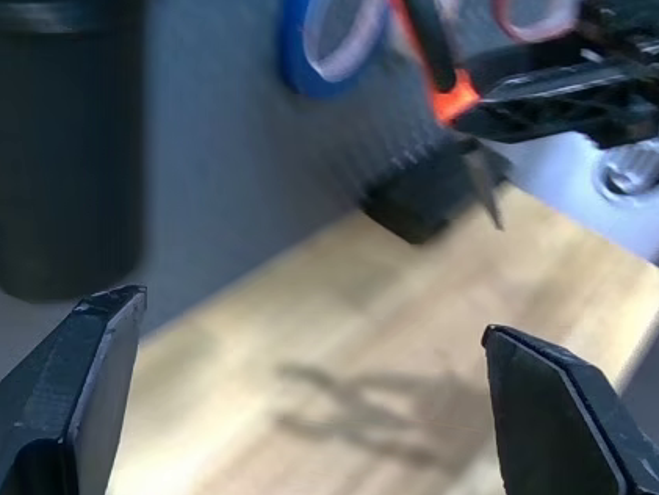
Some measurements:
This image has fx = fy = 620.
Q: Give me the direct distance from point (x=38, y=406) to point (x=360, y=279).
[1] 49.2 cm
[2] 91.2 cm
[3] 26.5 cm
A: 1
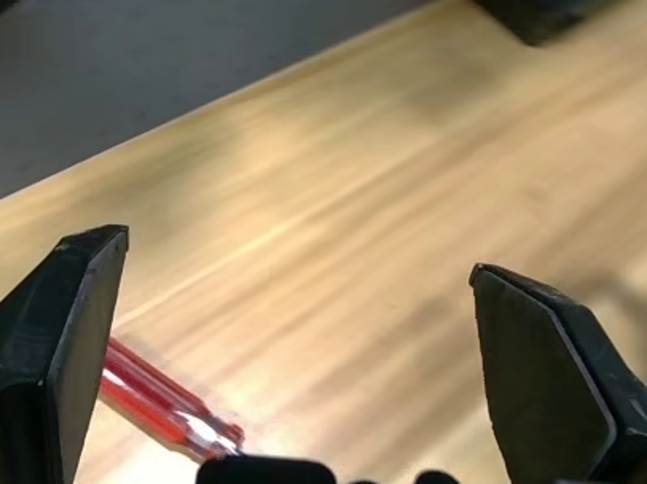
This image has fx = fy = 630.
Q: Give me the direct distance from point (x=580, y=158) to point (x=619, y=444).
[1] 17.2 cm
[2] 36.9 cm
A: 2
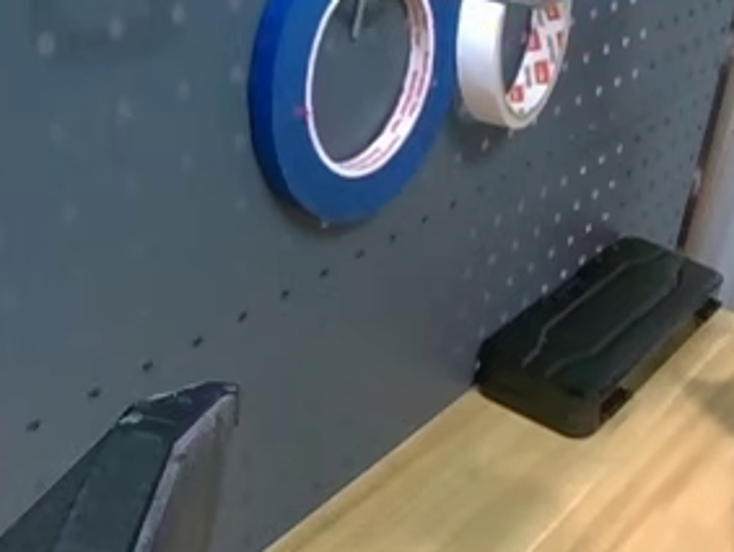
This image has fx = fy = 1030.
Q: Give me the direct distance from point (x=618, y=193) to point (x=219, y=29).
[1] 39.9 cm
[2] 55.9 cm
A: 1
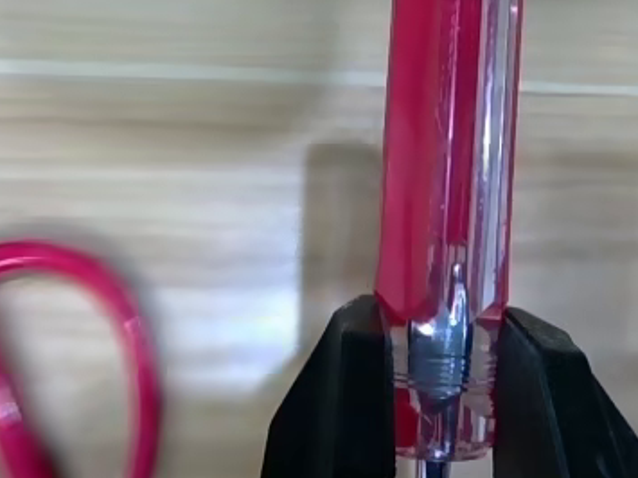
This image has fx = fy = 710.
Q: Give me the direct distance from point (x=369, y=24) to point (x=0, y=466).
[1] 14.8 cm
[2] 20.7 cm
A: 1
